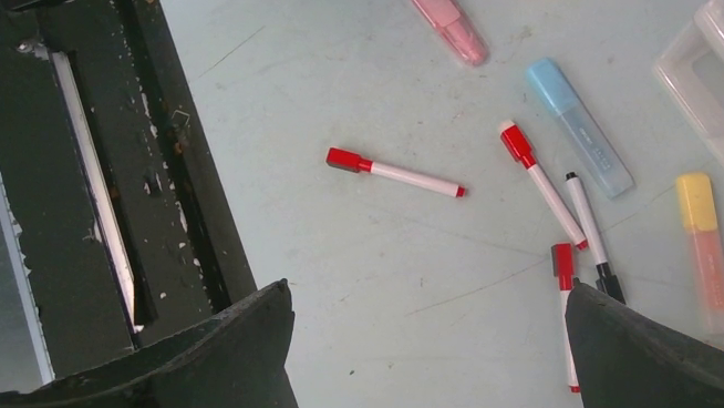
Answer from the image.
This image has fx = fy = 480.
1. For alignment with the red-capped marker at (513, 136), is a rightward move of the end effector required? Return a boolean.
true
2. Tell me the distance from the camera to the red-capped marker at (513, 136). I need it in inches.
14 inches
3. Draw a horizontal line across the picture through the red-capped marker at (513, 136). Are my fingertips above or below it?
below
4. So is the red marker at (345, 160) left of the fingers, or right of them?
left
